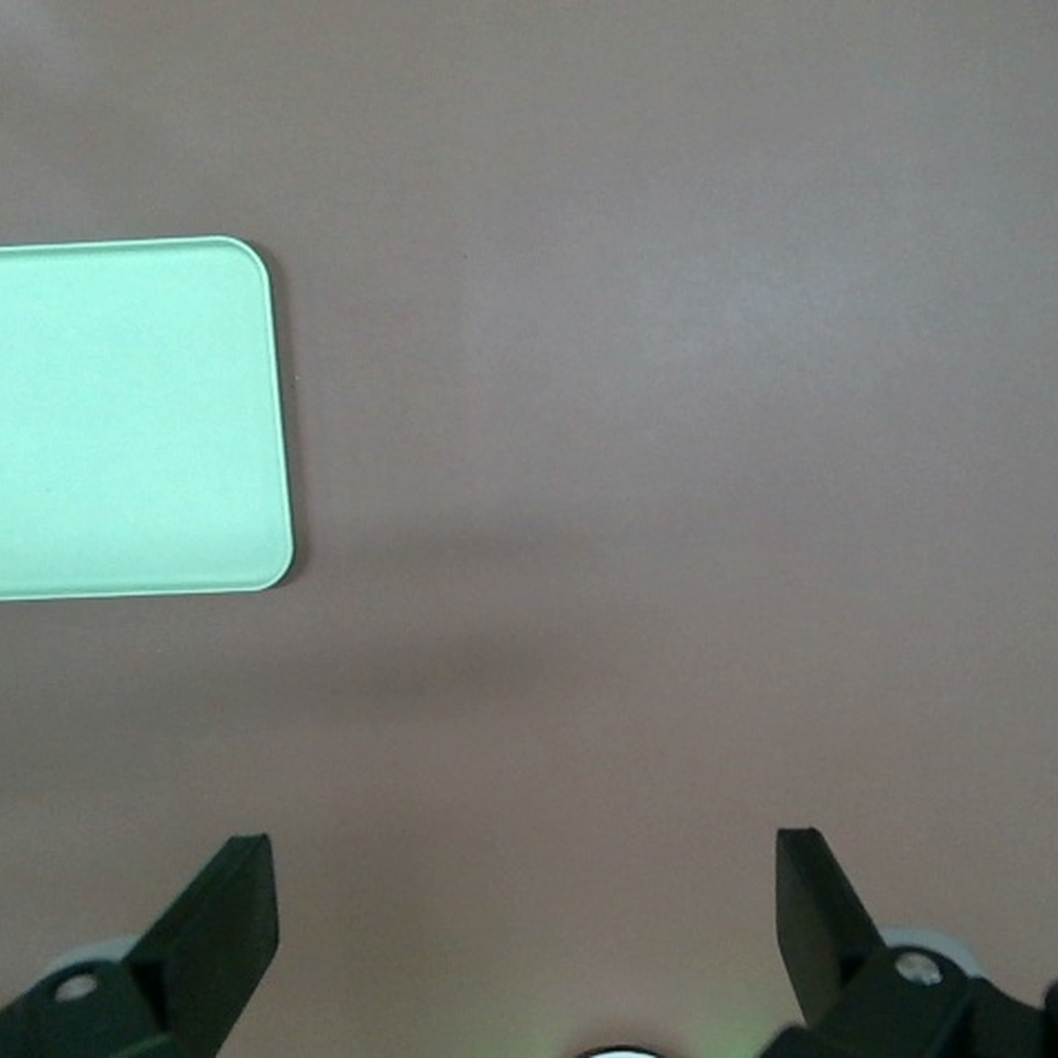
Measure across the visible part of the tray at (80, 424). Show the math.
Physical size ≈ 26.8 cm
Edges: (69, 244), (83, 594)
Size in pixels = sqrt((83 - 69)^2 + (594 - 244)^2) = 350 px
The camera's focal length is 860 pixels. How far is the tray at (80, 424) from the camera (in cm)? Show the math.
Depth = focal length * physical size / size in pixels = 860 * 26.8 / 350 = 65.9 cm
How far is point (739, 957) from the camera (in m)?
0.710
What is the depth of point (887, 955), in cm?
10.8
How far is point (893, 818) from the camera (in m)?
0.688
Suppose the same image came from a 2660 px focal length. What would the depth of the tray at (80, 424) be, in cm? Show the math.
Depth = focal length * physical size / size in pixels = 2660 * 26.8 / 350 = 203.7 cm
